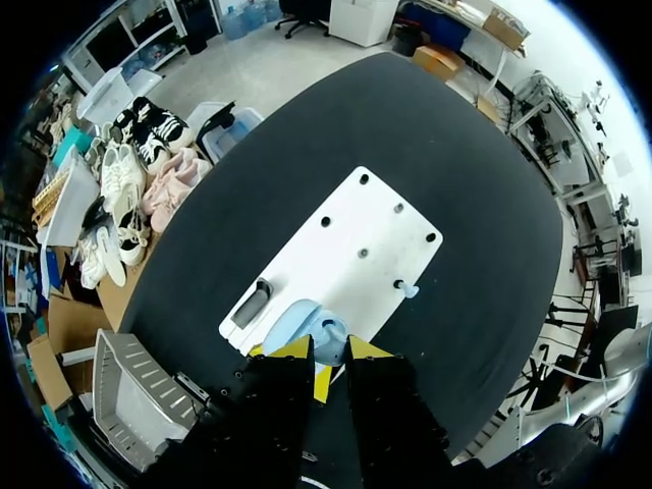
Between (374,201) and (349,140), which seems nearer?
(374,201)

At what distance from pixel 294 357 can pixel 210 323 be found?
22.7 cm

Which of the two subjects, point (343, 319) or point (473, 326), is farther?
point (473, 326)

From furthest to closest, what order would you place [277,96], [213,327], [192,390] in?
[277,96] > [213,327] > [192,390]

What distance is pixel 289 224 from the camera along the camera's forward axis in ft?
0.903

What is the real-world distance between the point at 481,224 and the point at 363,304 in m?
0.245

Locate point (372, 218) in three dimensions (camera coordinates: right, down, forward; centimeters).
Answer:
(5.4, -4.8, 27.3)

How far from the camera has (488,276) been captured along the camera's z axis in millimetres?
288

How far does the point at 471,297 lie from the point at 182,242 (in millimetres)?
448

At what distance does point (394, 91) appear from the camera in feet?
1.048

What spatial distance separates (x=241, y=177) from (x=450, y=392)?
47.4 cm

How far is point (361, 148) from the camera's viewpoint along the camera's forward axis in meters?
0.295

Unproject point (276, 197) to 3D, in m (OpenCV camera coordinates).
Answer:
(-0.074, -0.080, 0.279)

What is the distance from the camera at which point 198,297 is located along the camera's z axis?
10.08 inches

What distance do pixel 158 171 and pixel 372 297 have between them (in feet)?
2.372

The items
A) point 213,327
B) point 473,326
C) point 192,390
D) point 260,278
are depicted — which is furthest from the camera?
point 473,326

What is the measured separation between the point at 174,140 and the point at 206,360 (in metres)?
0.650

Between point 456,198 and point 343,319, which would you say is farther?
point 456,198

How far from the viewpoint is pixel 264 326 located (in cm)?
24.9

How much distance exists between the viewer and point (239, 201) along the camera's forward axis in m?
0.275

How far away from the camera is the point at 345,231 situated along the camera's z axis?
26.9 cm

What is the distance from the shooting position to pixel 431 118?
31.6 centimetres

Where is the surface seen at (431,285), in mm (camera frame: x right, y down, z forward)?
(142, 42, 279)
